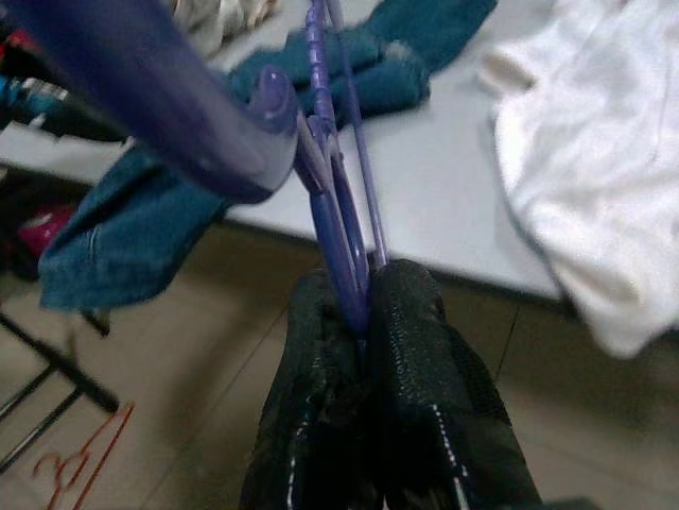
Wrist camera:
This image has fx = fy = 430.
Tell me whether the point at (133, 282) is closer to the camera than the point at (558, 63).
yes

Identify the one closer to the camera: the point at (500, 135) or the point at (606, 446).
the point at (500, 135)

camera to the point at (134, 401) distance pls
roughly 97.6cm

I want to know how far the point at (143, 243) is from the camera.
roughly 27.0cm

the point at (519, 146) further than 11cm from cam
yes

